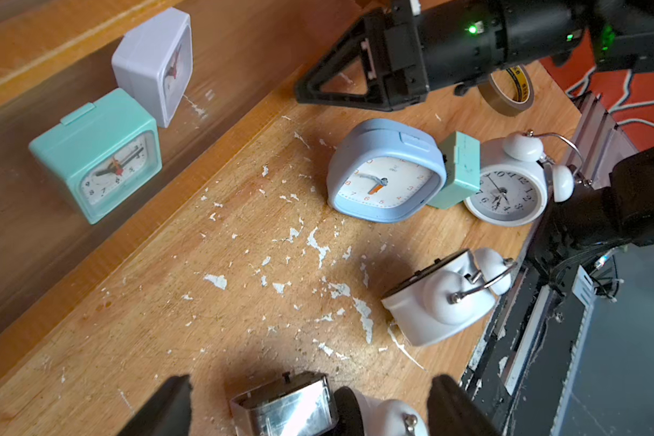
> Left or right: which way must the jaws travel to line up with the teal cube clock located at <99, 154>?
left
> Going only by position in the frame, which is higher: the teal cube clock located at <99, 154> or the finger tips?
the teal cube clock located at <99, 154>
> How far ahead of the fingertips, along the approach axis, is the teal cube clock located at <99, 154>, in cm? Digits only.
12.9
